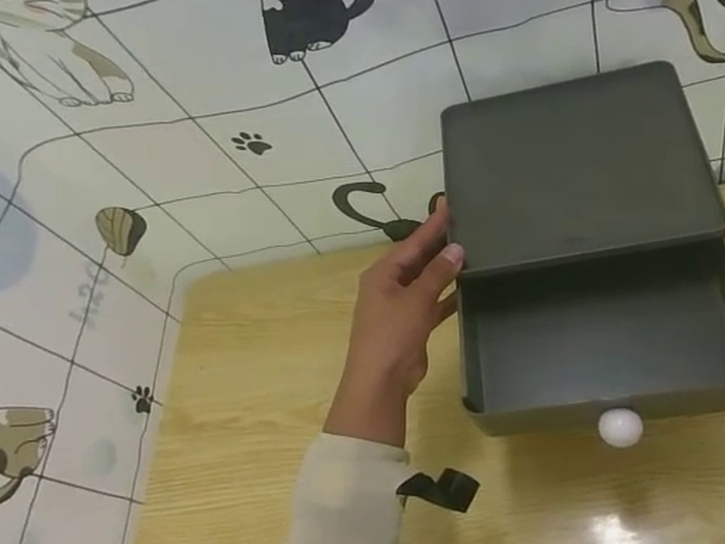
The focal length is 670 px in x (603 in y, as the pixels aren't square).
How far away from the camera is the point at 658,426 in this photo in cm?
56.1

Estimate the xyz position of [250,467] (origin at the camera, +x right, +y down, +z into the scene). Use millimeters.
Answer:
(-112, 220, 681)

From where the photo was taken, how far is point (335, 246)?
0.811 metres

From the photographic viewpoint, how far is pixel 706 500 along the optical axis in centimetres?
50.9

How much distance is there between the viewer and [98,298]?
2.328ft

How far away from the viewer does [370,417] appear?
1.457 feet

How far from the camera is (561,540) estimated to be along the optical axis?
0.533 metres

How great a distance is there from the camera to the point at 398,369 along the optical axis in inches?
17.67

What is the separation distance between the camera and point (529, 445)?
59.6 centimetres

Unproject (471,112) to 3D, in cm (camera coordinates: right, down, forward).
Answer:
(9.5, -15.2, 57.4)

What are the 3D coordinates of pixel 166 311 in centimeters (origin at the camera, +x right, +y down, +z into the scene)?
(-22.5, 5.3, 81.2)

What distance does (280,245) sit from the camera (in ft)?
2.694
